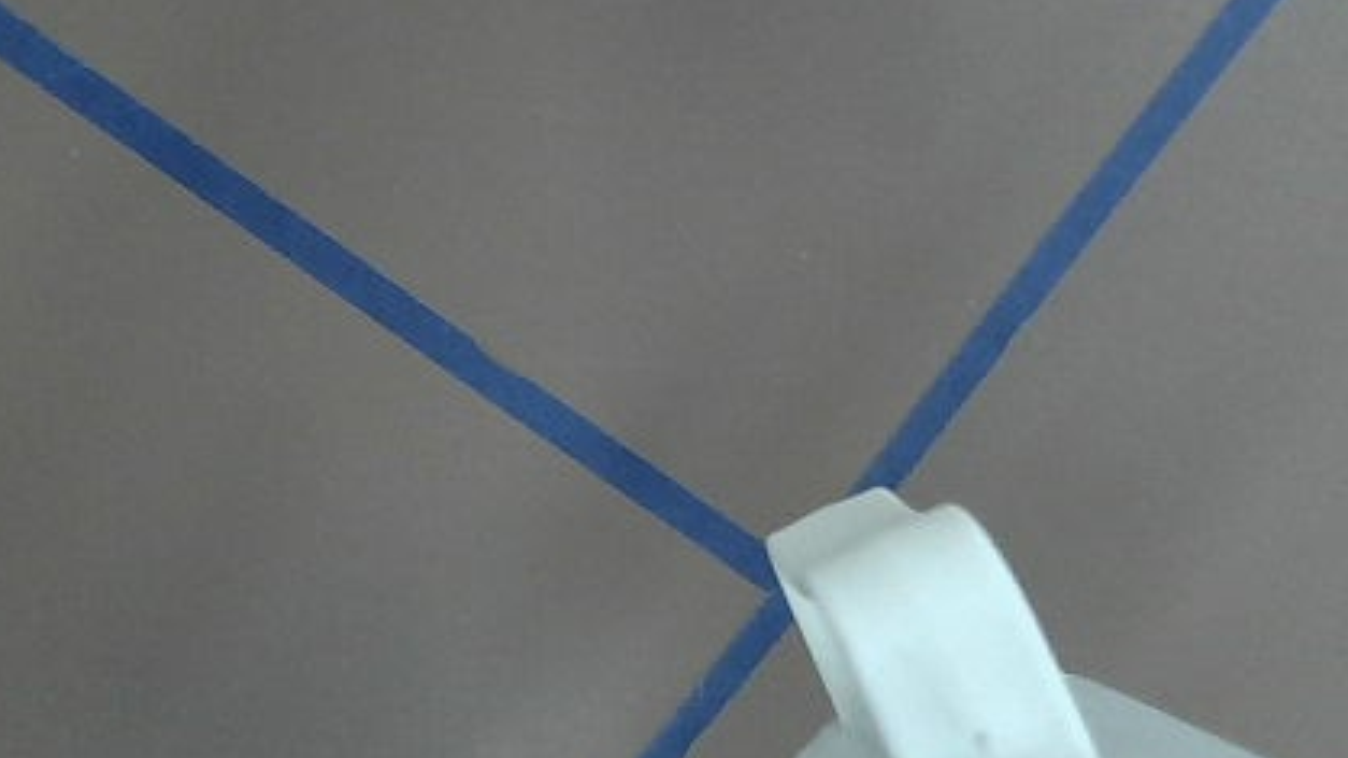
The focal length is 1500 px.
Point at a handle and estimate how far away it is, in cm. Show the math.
Pixel: (923, 640)
Edge pixels: (833, 698), (1031, 610)
Span in pixels = √((1031 − 833)² + (698 − 610)²) = 217 px
Real span ≈ 2.3 cm
Depth = focal length × real span / span in pixels = 1500 × 2.3 / 217 = 15.9 cm
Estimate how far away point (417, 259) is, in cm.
34.6
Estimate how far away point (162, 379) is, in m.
0.345
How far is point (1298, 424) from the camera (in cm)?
38.2
